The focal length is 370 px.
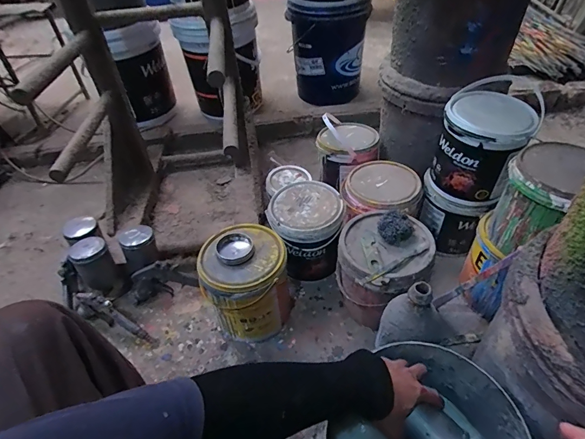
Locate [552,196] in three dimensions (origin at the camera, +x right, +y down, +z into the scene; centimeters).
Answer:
(42.1, -3.7, 59.2)

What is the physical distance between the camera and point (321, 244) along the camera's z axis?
0.859 metres

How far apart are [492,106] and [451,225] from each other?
0.297m

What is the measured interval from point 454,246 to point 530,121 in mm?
350

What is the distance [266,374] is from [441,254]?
2.424 ft

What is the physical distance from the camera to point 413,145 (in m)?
0.992

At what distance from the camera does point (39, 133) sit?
5.403ft

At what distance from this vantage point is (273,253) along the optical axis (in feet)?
2.515

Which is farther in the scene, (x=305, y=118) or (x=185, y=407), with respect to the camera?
(x=305, y=118)

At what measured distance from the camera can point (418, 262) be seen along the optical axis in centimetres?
71.9

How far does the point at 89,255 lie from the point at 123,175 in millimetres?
370

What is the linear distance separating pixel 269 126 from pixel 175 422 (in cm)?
128.0

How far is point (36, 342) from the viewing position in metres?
0.419

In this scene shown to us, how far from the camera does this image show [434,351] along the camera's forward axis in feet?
1.839

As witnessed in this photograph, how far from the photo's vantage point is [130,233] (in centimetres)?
93.1

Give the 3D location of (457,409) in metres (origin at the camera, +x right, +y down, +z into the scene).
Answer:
(0.259, 0.298, 0.585)

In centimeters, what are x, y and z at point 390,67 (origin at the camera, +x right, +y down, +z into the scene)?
(25.2, -38.9, 94.2)

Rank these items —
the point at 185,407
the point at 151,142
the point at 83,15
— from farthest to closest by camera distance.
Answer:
the point at 151,142
the point at 83,15
the point at 185,407

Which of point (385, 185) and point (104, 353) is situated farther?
point (385, 185)

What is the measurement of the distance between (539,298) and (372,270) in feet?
0.959

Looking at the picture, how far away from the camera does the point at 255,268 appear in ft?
2.440

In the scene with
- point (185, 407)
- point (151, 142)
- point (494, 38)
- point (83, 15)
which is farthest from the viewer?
point (151, 142)

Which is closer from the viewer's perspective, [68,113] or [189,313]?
[189,313]
